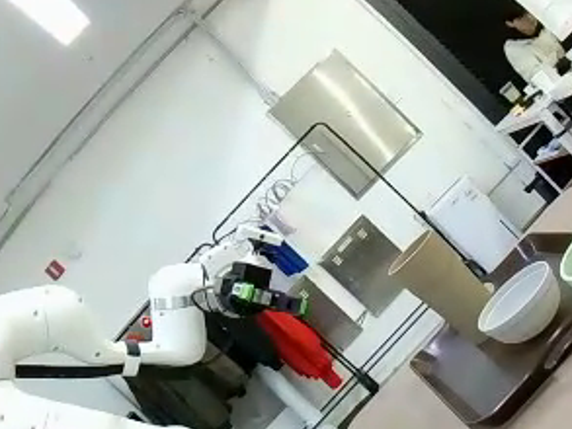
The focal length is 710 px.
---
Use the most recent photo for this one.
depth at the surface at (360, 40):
459 cm.
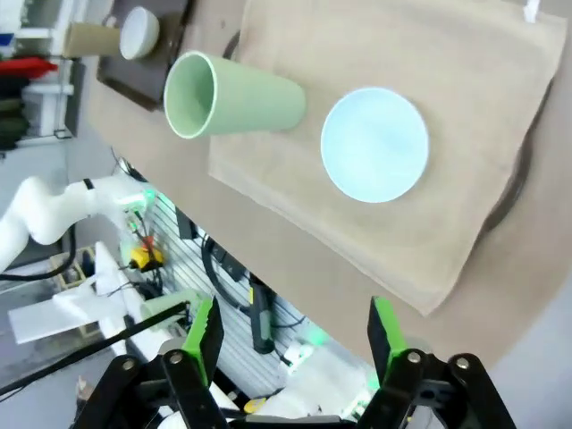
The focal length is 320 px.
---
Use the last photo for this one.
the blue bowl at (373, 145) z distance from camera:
31 cm.
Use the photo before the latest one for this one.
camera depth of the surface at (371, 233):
456 cm.
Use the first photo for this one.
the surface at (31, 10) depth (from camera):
290 cm.
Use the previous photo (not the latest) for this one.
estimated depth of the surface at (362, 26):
459 cm.
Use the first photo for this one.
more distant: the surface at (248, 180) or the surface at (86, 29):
The surface at (248, 180).
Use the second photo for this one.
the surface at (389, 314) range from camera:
13 cm.
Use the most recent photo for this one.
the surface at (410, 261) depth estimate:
34 cm.
